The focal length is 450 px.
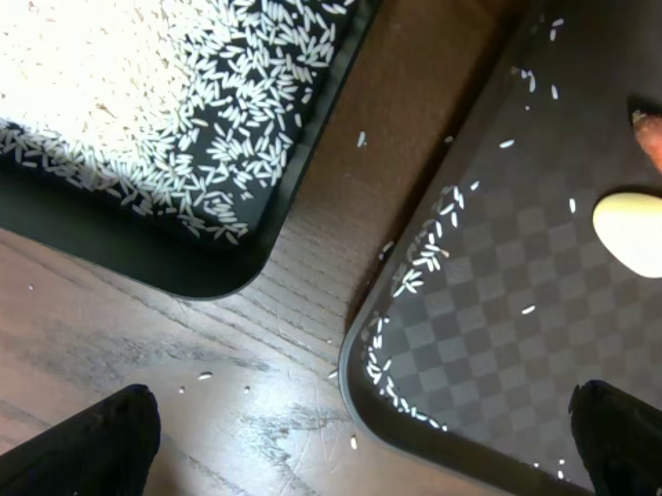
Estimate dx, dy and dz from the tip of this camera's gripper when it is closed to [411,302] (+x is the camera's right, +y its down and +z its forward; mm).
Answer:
(31, -9, 106)

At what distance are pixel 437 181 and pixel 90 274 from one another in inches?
6.09

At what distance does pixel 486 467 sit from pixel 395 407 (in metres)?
0.059

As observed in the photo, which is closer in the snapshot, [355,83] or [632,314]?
[355,83]

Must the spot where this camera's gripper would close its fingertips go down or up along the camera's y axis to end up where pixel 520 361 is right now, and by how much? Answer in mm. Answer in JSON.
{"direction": "down", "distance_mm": 21}

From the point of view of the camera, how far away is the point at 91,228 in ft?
0.606

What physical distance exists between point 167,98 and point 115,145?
0.028m

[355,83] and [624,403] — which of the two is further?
[355,83]

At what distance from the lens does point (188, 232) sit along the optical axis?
0.193 m

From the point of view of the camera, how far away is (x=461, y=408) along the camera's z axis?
0.215m

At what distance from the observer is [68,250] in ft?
0.571

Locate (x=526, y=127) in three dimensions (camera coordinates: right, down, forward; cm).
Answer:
(8.2, -5.1, 18.3)

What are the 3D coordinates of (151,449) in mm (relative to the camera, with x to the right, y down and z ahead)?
(-39, 44, 99)

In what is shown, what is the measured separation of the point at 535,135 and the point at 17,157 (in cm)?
21.1

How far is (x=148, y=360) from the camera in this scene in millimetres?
210

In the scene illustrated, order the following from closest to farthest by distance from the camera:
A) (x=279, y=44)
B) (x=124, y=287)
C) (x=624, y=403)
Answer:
(x=624, y=403) < (x=279, y=44) < (x=124, y=287)

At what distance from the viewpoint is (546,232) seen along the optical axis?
194mm

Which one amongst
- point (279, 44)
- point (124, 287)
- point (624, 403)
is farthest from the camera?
point (124, 287)

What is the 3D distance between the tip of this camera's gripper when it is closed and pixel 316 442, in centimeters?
14.3

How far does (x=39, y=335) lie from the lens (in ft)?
0.678

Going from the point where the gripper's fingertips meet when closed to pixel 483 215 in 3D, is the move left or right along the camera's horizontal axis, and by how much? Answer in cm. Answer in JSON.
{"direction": "right", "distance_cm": 6.1}

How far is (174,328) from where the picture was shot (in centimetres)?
20.6

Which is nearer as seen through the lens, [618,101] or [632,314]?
[618,101]

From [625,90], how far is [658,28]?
27 mm

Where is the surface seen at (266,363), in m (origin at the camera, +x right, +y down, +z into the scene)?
(-0.029, 0.054, 0.211)

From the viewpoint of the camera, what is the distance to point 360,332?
0.667 feet
